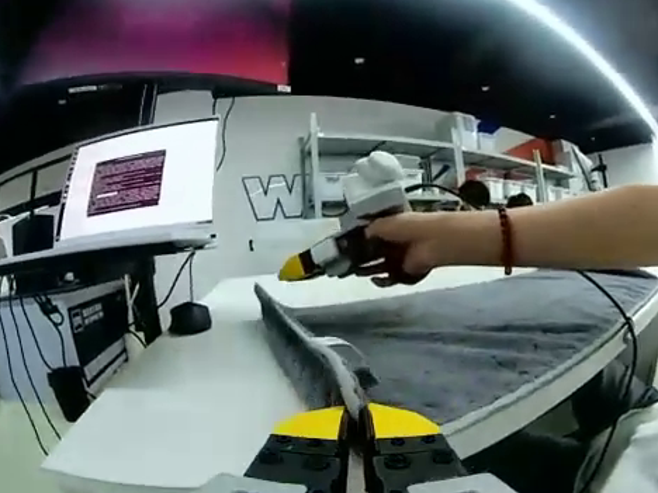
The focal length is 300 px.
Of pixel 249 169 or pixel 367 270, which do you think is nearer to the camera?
pixel 367 270

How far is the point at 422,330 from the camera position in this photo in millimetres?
274

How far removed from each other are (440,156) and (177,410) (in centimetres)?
337.0

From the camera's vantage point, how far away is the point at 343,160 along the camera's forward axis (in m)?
2.974

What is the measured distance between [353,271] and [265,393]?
0.208m

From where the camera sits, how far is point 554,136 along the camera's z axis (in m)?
3.715

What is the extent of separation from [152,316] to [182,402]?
41.6 centimetres

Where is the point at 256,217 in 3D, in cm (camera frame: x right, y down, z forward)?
(-70.0, -29.1, 282.2)

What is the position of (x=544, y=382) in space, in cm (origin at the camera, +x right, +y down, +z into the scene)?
(13.4, 8.2, 13.5)

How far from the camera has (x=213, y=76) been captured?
1.509 ft

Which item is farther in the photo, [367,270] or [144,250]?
[367,270]

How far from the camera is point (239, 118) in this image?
2.783 m

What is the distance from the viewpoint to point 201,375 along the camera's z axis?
8.47 inches

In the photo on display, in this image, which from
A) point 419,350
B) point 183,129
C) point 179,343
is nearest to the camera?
point 419,350

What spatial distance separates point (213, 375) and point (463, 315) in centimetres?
27.0

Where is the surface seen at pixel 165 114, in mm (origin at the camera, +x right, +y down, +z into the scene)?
(-1650, -1353, 2454)

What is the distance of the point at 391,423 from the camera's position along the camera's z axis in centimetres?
8.6

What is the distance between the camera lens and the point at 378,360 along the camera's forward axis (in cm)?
21.7

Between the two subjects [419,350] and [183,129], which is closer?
[419,350]

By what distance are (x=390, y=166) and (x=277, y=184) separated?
8.839ft

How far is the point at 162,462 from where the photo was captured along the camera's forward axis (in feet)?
0.332

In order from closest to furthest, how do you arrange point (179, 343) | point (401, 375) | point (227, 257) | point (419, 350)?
point (401, 375)
point (419, 350)
point (179, 343)
point (227, 257)

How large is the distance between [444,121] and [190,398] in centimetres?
351.0
